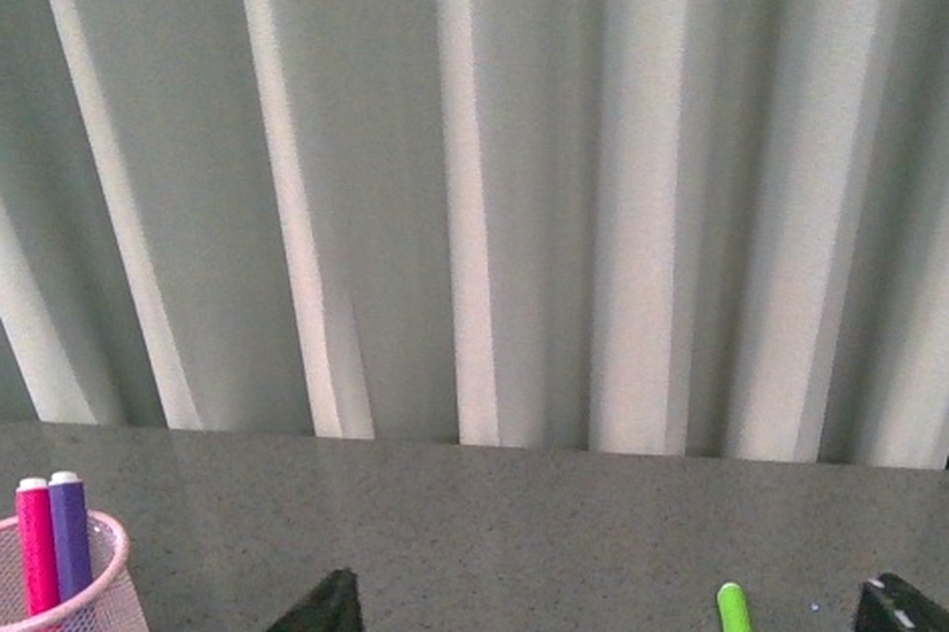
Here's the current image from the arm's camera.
Query: Is the gap between the fingertips and the pink pen smaller than 0.59m? (Y/N)
Result: Y
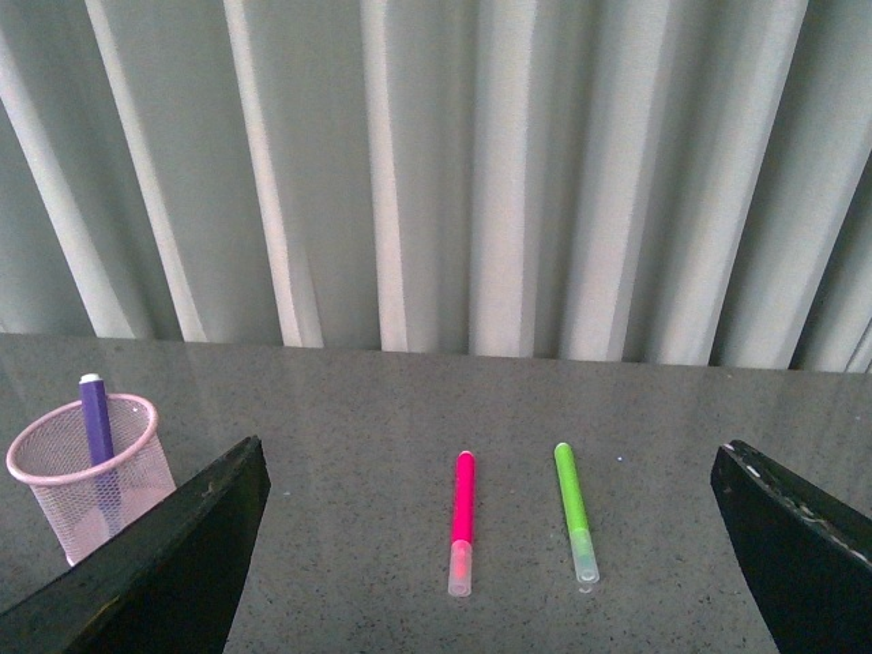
Query: Is the gap between the fingertips and the pink pen smaller than 0.2m? (Y/N)
Result: N
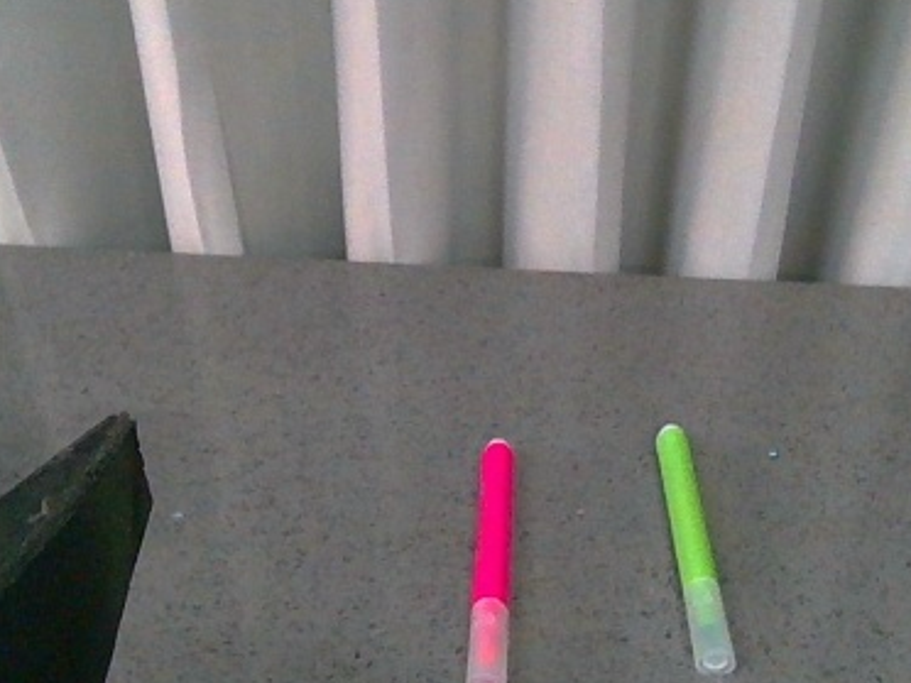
Query: Is the gap between the fingertips and the green marker smaller than 0.5m? (Y/N)
Result: Y
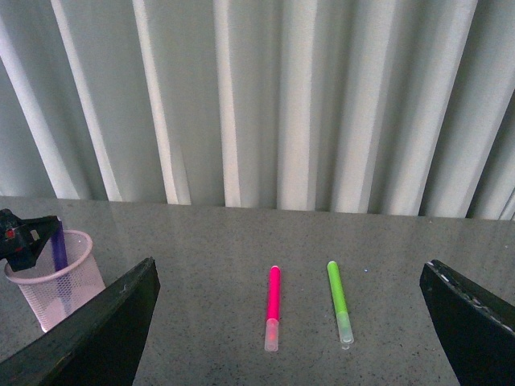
Query: Is the gap between the fingertips and the green marker smaller than 0.2m? (Y/N)
Result: N
